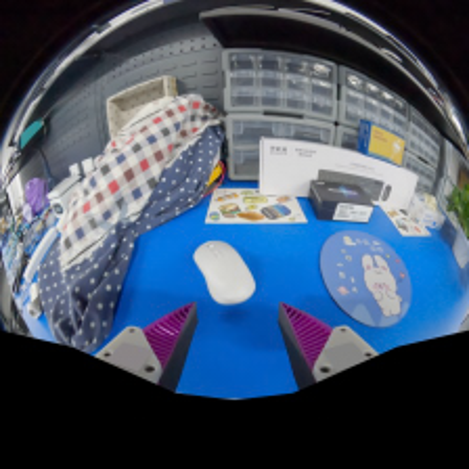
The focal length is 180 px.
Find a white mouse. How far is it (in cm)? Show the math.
Location: (229, 281)
Opposite edges: (206, 280), (244, 263)
Span in the image = sqrt((244 - 206)^2 + (280 - 263)^2) = 42 px
True span ≈ 5.8 cm
Depth = focal length * true span / span in the image = 180 * 5.8 / 42 = 24.9 cm
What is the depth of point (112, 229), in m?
0.280
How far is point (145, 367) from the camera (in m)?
0.062
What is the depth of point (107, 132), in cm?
53.7
